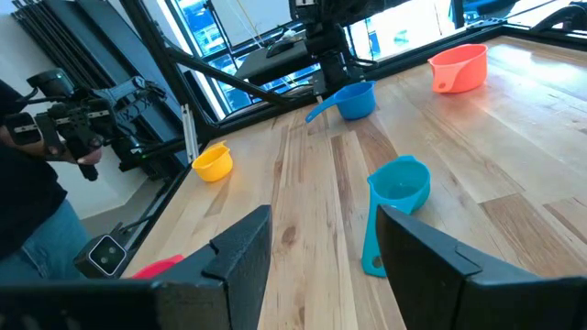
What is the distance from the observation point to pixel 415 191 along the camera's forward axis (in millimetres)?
308

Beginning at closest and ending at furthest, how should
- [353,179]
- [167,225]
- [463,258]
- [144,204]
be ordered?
1. [463,258]
2. [353,179]
3. [167,225]
4. [144,204]

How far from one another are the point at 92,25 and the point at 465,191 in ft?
10.309

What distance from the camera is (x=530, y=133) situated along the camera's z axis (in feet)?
1.117

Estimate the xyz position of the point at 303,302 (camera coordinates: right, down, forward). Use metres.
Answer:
(0.003, 0.122, 0.266)

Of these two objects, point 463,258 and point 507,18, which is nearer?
point 463,258

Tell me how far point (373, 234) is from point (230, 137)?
540 millimetres

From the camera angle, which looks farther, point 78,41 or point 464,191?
point 78,41

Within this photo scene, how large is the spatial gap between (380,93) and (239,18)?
11.041ft

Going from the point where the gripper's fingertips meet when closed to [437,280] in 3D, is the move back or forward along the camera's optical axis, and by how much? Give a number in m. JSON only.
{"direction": "back", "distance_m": 0.041}

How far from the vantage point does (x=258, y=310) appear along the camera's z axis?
85 mm

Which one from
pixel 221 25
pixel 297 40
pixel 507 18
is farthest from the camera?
pixel 221 25

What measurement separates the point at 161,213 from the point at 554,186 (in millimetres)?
544

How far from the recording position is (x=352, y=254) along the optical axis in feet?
0.951

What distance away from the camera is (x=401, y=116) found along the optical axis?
1.628 ft

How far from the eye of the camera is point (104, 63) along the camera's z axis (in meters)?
2.513

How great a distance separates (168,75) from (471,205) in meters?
0.677

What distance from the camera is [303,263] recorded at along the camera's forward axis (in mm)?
304

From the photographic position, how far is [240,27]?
351.7 centimetres

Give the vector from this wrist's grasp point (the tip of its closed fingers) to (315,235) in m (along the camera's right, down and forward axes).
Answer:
(0.007, 0.058, 0.224)

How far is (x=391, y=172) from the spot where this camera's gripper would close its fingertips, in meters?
0.240

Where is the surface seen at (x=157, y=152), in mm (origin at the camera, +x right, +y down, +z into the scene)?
(-398, -39, 829)

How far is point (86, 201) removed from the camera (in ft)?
9.699

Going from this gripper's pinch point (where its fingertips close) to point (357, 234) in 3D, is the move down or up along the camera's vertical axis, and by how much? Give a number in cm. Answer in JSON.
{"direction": "down", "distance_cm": 5.2}

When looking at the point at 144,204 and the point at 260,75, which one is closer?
the point at 260,75

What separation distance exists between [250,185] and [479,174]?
0.321m

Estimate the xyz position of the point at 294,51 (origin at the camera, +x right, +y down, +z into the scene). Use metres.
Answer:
(-0.017, -0.427, 1.103)
